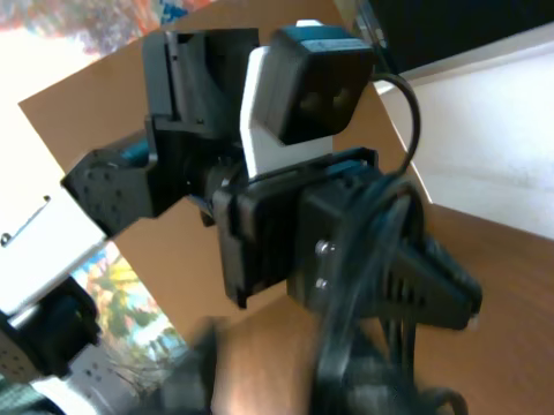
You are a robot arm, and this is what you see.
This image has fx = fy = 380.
Input: For this image, is the point at (450, 197) less than 230 centimeters away from the camera?
Output: Yes
Input: For this image, is the point at (271, 316) less than 70 centimeters away from the camera?
Output: No
Input: For this image, is the point at (292, 303) less than 80 centimeters away from the camera?
Output: No
Input: For this image, is the point at (369, 91) less than 200 centimeters away from the camera?
Output: Yes
Input: For this image, is the point at (87, 273) less than 300 centimeters away from the camera?
Output: Yes
Input: For this image, is the point at (196, 264) less than 43 centimeters away from the camera?
Output: No
Input: Estimate the distance from the camera to the point at (24, 361).
Output: 35.5 centimeters
